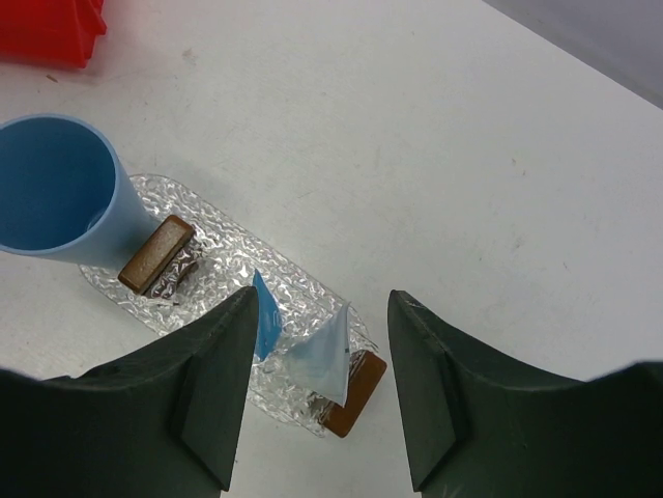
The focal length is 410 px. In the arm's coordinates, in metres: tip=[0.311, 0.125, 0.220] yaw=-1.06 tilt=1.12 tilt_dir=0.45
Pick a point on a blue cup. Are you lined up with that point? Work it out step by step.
Blue cup: pixel (73, 208)
Where the gripper would land if lowered vertically: (294, 329)
Error right in the image ≈ -0.181 m
Error up in the image ≈ 0.091 m
Image right, in the arm's axes = (cos(yaw), sin(yaw)) = (cos(-1.06), sin(-1.06)) = (0.489, -0.872)
Image up, in the arm's axes = (-sin(yaw), cos(yaw)) = (0.872, 0.489)
Move = error right * image right + error up * image up = -0.181 * (0.489, -0.872) + 0.091 * (0.872, 0.489) = (-0.009, 0.202) m
Target = tip + move = (0.311, 0.125) + (-0.009, 0.202) = (0.302, 0.327) m
Length of the move = sqrt((-0.009)^2 + 0.202^2) = 0.202 m
Lined up (within 0.02 m)? 0.202 >= 0.02, so no
